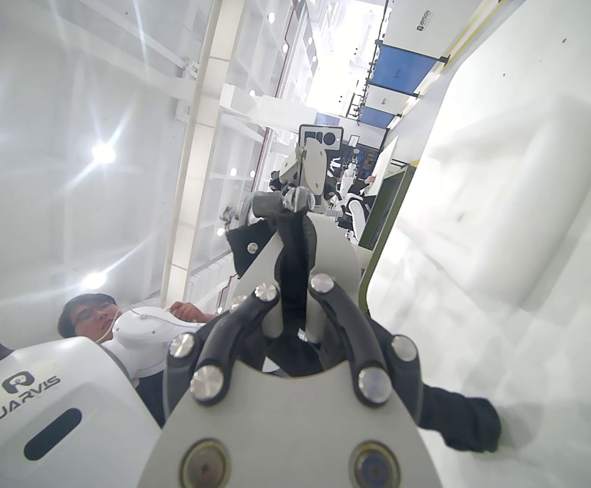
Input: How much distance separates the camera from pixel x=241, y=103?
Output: That's 4.45m.
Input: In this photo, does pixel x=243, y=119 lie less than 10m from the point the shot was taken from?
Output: Yes.
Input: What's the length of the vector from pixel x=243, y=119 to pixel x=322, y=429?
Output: Around 5.74m.
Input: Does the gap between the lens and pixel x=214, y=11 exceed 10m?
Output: No.
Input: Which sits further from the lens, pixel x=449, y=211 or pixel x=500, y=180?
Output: Looks like pixel x=449, y=211.
